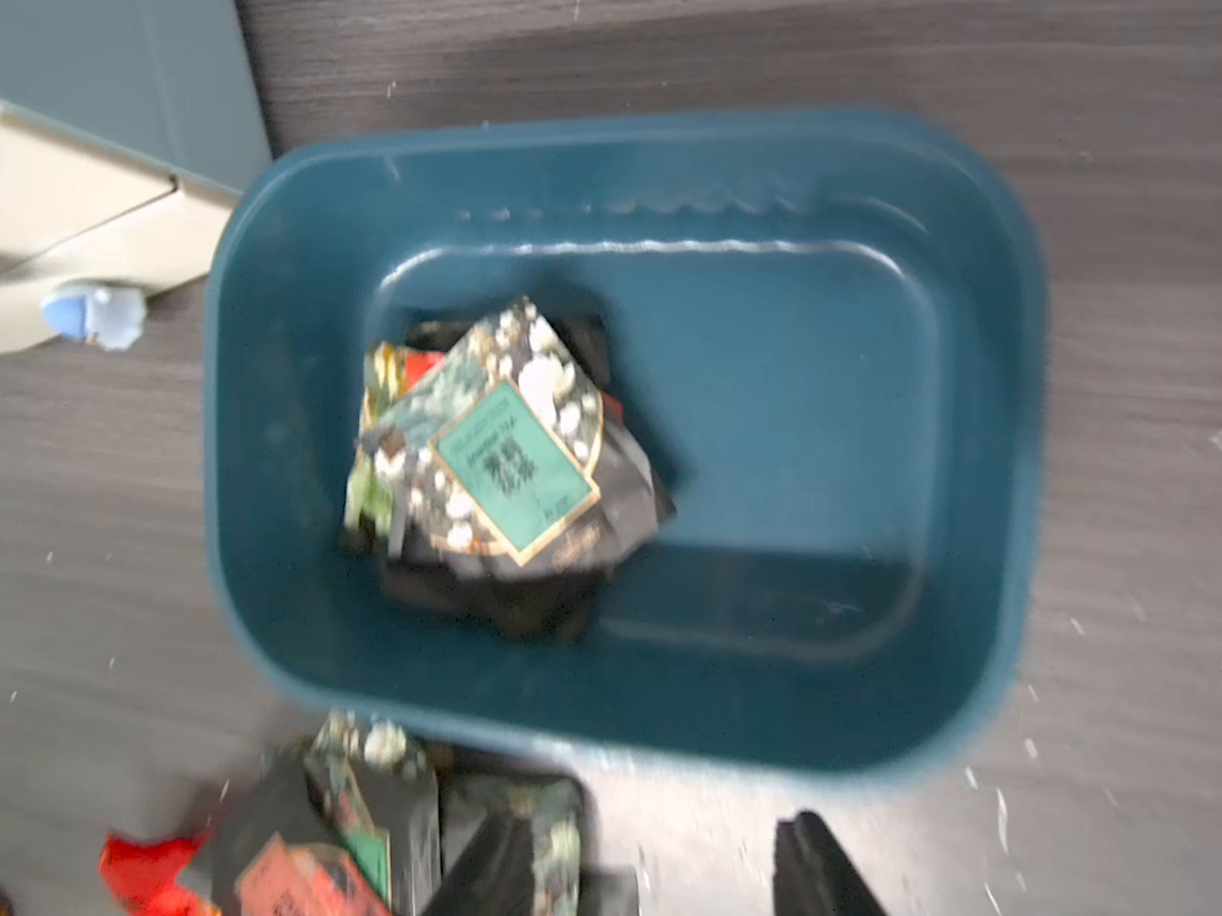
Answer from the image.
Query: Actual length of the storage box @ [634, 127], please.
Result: 9.7 inches.
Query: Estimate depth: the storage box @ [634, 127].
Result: 7.2 inches.
